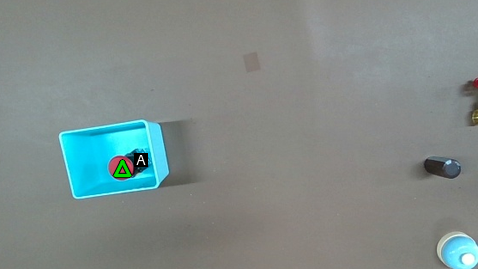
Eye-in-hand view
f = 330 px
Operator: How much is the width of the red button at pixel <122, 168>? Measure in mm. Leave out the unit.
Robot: 40
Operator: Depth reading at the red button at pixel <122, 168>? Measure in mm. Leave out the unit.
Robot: 508
